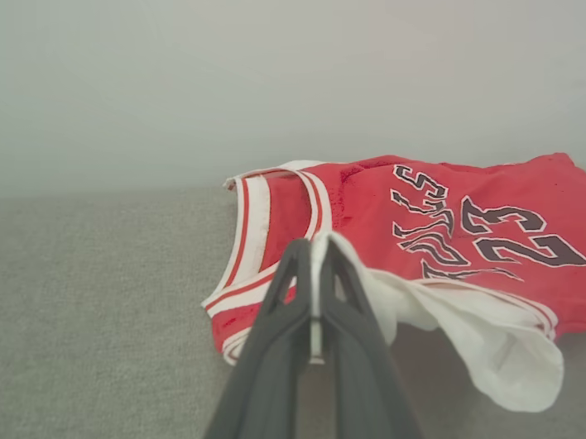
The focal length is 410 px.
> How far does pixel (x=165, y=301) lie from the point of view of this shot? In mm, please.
270
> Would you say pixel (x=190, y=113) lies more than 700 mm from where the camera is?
Nope.
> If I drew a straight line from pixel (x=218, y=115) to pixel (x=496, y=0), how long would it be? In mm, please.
387
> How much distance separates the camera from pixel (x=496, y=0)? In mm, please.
492
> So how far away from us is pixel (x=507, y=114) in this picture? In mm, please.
594
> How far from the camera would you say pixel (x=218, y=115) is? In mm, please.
520
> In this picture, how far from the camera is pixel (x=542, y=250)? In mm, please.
315
